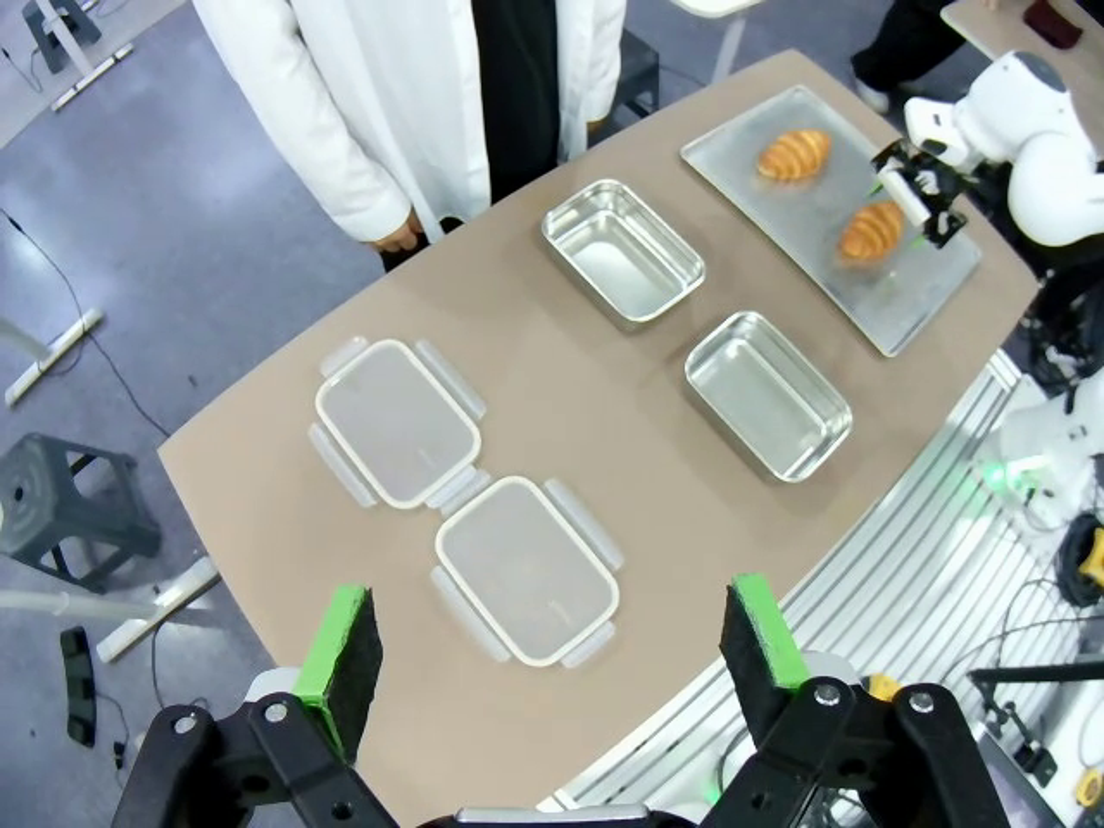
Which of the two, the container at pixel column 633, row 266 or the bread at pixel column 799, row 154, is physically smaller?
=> the bread
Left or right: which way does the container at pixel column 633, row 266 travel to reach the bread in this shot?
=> right
